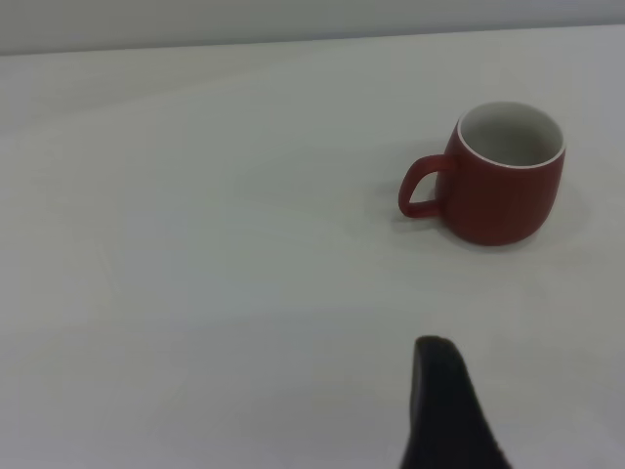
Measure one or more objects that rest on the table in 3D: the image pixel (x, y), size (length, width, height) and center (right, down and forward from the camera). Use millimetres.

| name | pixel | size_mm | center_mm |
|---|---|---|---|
| red mug | [500, 167] | [113, 84, 88] | [133, -50, 485] |

